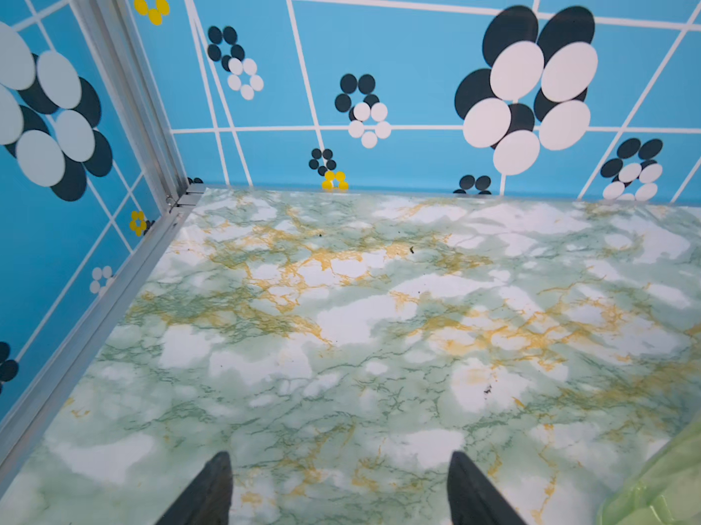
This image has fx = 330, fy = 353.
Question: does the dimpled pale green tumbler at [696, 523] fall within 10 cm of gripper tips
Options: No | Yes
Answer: No

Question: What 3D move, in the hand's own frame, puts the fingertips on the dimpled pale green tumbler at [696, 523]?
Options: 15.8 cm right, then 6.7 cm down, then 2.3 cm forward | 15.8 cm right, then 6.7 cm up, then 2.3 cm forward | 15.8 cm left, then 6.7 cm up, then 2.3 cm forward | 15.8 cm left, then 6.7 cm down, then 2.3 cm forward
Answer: 15.8 cm right, then 6.7 cm down, then 2.3 cm forward

